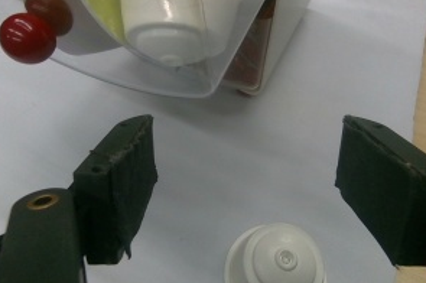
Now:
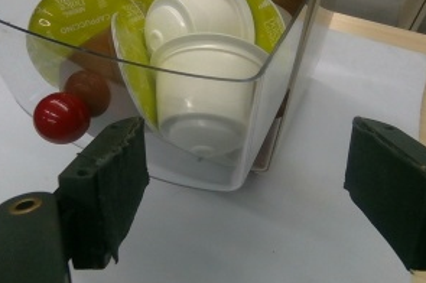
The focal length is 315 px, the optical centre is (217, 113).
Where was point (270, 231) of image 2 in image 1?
[262, 151]
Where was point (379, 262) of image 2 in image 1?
hidden
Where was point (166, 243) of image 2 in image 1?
[155, 162]
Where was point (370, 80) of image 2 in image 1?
[372, 10]
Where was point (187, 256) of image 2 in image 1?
[175, 174]
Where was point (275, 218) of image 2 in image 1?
[267, 139]
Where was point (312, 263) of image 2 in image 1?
[305, 180]
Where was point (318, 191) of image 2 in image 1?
[313, 114]
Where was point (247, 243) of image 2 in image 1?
[238, 162]
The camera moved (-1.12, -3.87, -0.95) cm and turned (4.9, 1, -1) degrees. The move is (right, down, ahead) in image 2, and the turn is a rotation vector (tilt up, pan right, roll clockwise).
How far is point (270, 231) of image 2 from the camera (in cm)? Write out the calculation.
In image 1: (262, 151)
Lens distortion: small
With the camera's turn undone = (262, 151) rotated by (-4.9, -1, 1) degrees = (256, 179)
Shift in y = 179 − 231 = -52 px
Pixels from centre = 179 − 113 = 66 px
Depth = (focal length × move down − pixels from centre × move ahead) / shift = (315 × (-3.87) − 66 × (-0.95)) / (-52) = (-1219.05 − (-62.7)) / (-52) = -1156.35 / (-52) = 22.2 cm
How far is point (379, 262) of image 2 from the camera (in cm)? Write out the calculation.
In image 1: hidden, so can't triangulate
Depth by eye ≈ 21.0 cm
